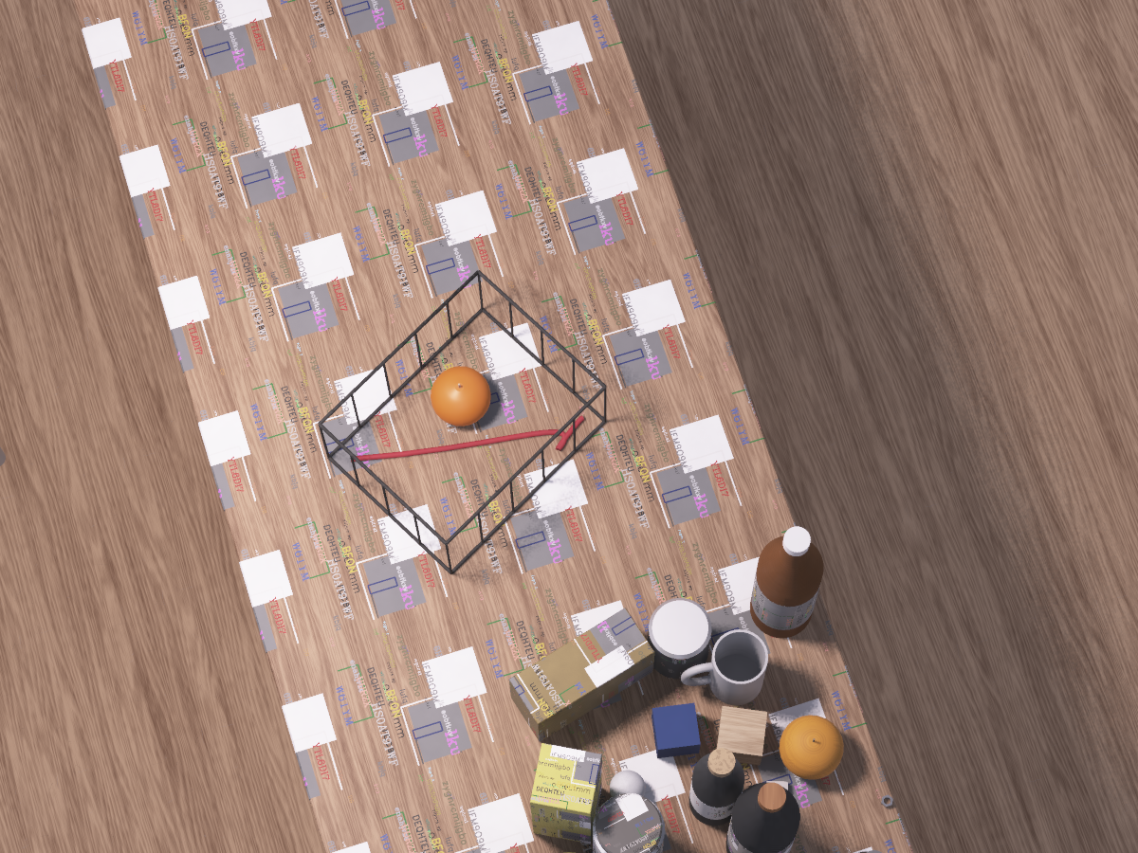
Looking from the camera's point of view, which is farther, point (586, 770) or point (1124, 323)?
point (1124, 323)

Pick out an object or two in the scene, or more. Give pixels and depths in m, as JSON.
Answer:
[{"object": "bottle", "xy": [716, 787], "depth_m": 3.341}]

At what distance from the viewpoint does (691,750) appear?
3505 millimetres

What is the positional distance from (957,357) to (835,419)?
216mm

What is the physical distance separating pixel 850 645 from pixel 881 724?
12.8 centimetres

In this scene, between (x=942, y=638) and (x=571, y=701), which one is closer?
(x=571, y=701)

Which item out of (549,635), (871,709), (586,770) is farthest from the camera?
(871,709)

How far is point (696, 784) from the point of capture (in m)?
3.368

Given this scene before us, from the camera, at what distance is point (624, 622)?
11.405ft

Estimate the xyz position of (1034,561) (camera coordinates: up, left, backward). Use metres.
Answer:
(-0.205, -0.705, -4.483)

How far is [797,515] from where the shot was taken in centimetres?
451.0

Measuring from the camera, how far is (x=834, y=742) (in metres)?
3.466

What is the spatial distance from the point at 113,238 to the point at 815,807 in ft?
5.603

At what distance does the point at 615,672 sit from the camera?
345.7 cm

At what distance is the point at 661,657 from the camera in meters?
3.475

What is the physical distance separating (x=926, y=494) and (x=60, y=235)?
1416 millimetres

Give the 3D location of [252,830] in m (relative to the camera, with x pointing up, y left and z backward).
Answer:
(-0.597, 0.467, -4.366)

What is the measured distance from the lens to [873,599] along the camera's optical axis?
175.87 inches
